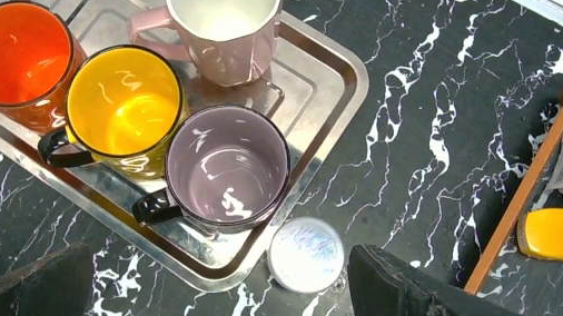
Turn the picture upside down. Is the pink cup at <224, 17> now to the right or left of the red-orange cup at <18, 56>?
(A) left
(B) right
(A)
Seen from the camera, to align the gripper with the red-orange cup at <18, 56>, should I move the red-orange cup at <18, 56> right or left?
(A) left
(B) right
(B)
